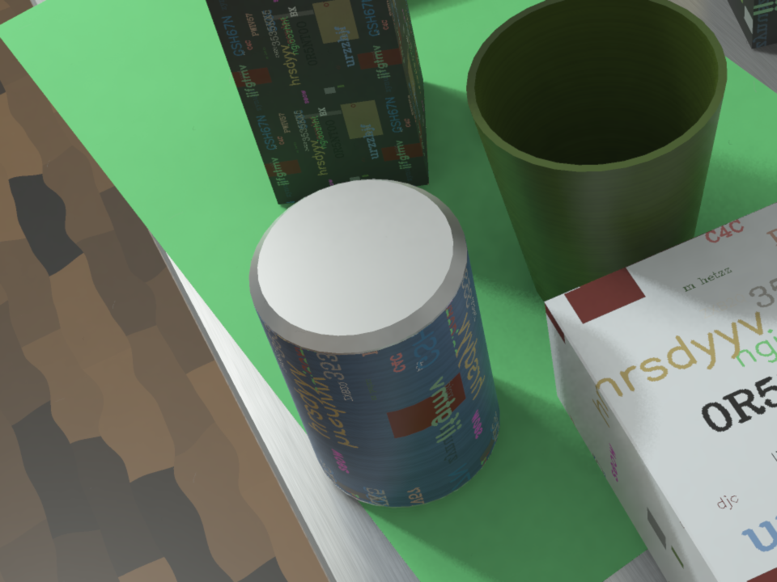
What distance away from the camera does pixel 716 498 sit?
430 millimetres

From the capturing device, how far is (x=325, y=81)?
0.56m

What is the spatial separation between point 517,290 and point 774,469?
0.17m

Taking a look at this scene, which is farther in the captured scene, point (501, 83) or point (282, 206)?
point (282, 206)

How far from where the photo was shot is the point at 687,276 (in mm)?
484

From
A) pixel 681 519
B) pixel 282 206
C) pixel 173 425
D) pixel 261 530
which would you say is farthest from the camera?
pixel 173 425

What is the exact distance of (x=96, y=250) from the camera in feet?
5.86

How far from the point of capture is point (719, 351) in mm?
463

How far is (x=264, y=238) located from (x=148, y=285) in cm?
129.2

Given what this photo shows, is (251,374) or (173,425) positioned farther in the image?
(173,425)

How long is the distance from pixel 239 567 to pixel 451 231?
3.530ft

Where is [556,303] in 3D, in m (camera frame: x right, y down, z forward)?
(0.060, 0.004, 0.487)

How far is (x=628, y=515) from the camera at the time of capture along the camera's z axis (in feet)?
1.64

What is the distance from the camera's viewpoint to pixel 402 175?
61.1 centimetres

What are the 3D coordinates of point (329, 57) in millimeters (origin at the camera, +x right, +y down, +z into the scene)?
(-24, -94, 555)

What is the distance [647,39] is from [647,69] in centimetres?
1.4

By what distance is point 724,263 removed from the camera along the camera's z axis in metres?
0.48
